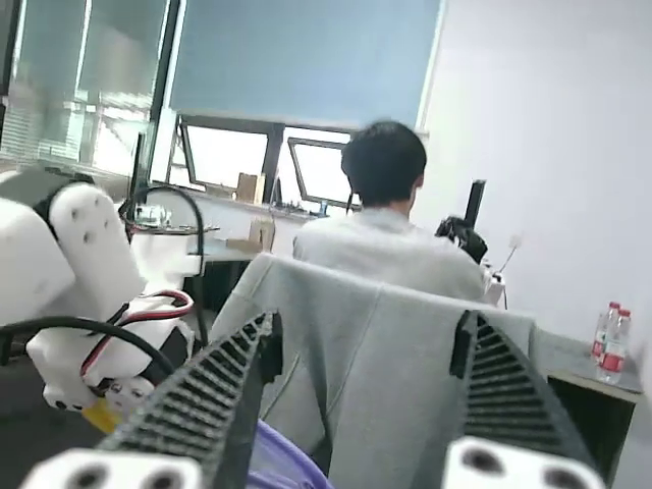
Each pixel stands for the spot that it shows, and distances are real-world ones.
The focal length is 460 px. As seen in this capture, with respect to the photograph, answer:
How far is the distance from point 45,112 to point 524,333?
292.1cm

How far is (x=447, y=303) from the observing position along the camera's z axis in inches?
25.33

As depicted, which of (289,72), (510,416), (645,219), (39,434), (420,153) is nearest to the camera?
(510,416)

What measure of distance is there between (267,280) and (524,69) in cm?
180.0

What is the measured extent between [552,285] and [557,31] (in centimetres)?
105.2

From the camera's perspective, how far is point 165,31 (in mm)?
2985

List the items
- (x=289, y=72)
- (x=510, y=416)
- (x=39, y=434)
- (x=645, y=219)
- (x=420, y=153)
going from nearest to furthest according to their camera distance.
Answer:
(x=510, y=416), (x=39, y=434), (x=420, y=153), (x=645, y=219), (x=289, y=72)

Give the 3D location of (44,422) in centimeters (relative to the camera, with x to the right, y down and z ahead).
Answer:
(-31.6, 21.1, 53.1)

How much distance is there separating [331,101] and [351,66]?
0.657 ft

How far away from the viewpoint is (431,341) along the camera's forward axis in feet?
2.07

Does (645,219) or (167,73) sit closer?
(645,219)

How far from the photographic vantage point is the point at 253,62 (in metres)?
2.72

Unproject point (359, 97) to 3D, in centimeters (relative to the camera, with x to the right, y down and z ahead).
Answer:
(20.1, -72.3, 237.4)

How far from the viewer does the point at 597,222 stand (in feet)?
5.95

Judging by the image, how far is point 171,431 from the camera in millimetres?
83

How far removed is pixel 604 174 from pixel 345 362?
5.374 feet

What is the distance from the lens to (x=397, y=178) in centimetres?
92.3

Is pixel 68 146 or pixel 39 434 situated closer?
pixel 39 434

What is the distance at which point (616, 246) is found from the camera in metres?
1.77

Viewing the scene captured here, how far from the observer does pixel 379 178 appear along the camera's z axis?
0.93m

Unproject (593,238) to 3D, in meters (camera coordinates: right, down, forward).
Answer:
(1.068, 0.003, 1.815)

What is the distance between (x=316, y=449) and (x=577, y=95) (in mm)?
1829

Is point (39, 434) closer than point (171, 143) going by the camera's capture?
Yes
